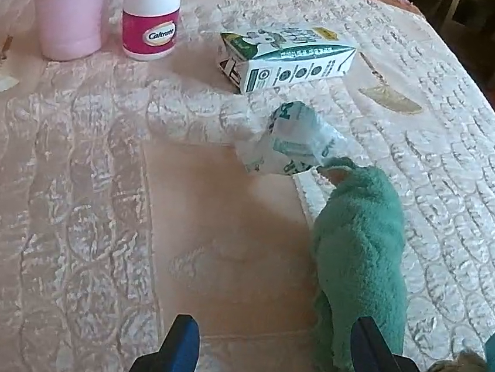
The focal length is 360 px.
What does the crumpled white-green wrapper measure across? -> 3.9 centimeters.
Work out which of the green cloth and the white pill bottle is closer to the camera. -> The green cloth.
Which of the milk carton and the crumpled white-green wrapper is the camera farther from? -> The milk carton.
